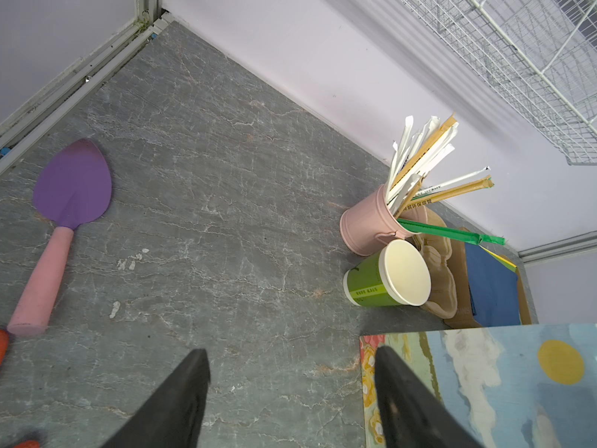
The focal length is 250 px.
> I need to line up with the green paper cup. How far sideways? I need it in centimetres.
13.9 cm right
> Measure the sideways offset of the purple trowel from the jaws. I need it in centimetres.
25.3 cm left
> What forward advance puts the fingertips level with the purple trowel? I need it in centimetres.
22.5 cm
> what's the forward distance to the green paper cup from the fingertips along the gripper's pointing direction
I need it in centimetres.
20.5 cm
